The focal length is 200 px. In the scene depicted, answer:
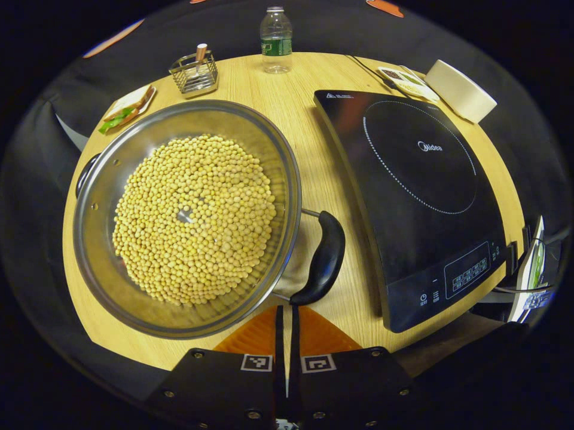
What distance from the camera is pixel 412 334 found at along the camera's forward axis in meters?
0.154

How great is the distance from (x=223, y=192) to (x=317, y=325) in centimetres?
16.6

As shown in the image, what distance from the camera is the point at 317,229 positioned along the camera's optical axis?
0.199 metres

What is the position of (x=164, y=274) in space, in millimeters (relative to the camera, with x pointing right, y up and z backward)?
(-126, -70, -160)

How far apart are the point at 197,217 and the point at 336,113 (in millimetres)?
207

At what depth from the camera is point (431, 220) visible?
15.0 centimetres

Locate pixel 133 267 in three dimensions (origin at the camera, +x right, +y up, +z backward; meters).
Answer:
(-0.172, -0.066, -0.155)

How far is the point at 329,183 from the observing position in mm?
215

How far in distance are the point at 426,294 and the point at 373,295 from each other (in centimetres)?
6.0

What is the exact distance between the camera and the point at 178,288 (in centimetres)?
15.6

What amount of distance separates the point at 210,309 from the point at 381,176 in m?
0.212

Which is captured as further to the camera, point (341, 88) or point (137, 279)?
point (341, 88)

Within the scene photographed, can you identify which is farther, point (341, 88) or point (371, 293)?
point (341, 88)

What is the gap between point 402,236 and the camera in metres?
0.147

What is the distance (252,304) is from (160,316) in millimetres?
100

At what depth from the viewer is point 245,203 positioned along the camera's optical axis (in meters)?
0.189

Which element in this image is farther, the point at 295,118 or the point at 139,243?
the point at 295,118

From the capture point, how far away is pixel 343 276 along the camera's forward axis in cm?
18.2

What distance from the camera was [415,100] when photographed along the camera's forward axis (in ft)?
0.680

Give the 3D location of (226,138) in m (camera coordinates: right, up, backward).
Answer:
(-0.070, 0.102, -0.200)

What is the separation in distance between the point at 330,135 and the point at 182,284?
27.2 cm
